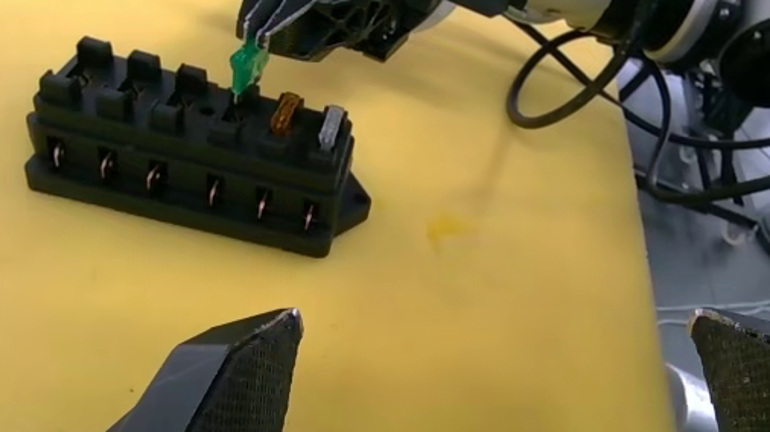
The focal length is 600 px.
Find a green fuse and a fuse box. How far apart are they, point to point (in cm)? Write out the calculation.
Green fuse: pixel (245, 63), depth ≈ 17.5 cm
Fuse box: pixel (198, 163), depth ≈ 18.8 cm
Difference across the image ≈ 3.3 cm
Depth difference = 18.8 − 17.5 = 1.3 cm
Total distance = √(difference across the image² + depth difference²) = √(3.3² + 1.3²) = 3.5 cm
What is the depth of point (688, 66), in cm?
32.2
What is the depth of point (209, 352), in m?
0.077
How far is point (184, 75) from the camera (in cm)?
19.3
